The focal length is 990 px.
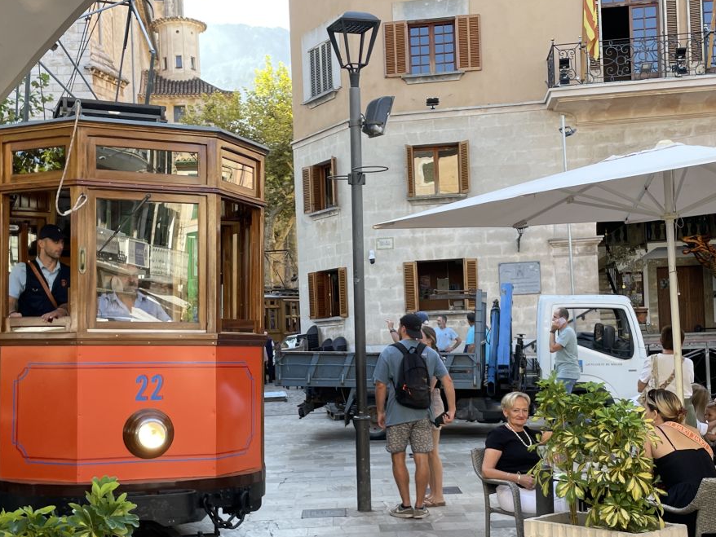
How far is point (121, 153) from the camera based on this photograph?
20.4ft

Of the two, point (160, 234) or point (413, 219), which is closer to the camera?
point (160, 234)

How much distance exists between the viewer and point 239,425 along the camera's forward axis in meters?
6.45

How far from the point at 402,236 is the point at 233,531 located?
1443cm

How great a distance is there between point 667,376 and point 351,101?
3777mm

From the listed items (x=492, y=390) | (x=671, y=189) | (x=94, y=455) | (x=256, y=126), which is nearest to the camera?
(x=94, y=455)

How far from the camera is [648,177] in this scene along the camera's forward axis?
754 centimetres

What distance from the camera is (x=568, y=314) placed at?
45.3 feet

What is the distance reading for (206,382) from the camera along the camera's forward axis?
6.20 metres

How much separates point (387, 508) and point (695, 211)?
3.80 metres

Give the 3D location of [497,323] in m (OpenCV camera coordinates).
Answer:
(2.07, 0.84, 14.94)

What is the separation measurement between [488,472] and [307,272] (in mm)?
17678

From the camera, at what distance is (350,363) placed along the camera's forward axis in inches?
588

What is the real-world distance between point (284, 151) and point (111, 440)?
3291 centimetres

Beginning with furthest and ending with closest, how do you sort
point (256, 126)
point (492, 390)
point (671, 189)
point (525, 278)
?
point (256, 126) > point (525, 278) > point (492, 390) > point (671, 189)

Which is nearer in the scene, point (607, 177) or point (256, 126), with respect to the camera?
point (607, 177)

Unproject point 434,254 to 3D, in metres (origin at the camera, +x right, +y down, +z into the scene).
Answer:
(1.68, -0.29, 22.28)

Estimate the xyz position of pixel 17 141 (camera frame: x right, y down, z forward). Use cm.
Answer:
(-215, -80, 623)

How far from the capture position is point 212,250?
637cm

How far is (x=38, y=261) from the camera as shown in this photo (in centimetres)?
627

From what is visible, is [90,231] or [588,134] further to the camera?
[588,134]

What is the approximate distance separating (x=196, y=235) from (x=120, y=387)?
110cm

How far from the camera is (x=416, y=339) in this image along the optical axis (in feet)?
28.9
